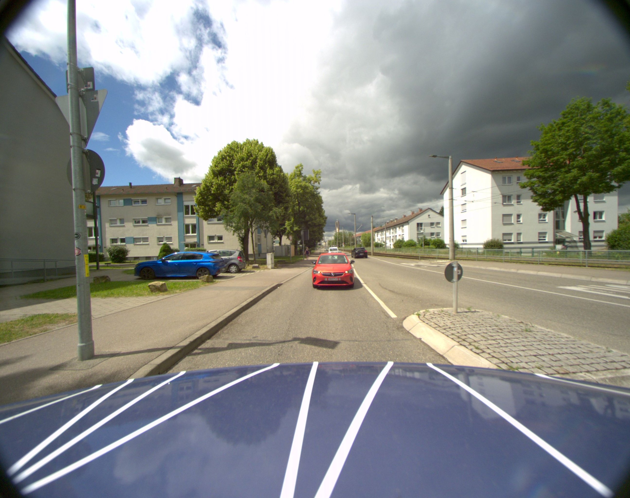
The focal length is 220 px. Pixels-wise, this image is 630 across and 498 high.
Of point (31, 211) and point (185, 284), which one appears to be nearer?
point (185, 284)

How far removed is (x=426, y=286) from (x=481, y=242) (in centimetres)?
3230

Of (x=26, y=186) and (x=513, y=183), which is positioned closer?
(x=26, y=186)

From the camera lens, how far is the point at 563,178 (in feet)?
62.8

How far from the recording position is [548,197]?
69.1 feet

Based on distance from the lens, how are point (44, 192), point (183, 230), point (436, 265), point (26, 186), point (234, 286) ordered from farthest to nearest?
point (183, 230) → point (436, 265) → point (44, 192) → point (26, 186) → point (234, 286)

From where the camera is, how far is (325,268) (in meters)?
9.15

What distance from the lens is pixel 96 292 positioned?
846cm

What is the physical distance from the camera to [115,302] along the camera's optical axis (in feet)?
23.0

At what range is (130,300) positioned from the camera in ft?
23.9

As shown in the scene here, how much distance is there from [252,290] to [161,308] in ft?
10.3

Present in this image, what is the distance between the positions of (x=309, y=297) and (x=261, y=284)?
3484 mm

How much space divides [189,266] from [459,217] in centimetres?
4325

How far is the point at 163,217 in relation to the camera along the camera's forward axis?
3023 cm

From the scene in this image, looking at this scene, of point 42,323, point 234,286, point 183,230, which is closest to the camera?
point 42,323

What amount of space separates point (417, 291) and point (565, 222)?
131 feet

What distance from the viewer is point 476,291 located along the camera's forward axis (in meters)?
7.94

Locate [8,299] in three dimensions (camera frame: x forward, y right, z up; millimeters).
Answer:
(7408, -10299, -1616)

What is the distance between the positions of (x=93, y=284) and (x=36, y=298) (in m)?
2.00

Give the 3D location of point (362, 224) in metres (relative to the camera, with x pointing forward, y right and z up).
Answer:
(52.89, 11.03, 6.34)

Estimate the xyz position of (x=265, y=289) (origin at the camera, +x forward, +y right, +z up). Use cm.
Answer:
(905, -207, -155)

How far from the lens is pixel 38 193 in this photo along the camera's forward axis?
39.3ft

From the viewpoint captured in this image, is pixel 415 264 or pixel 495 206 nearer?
pixel 415 264
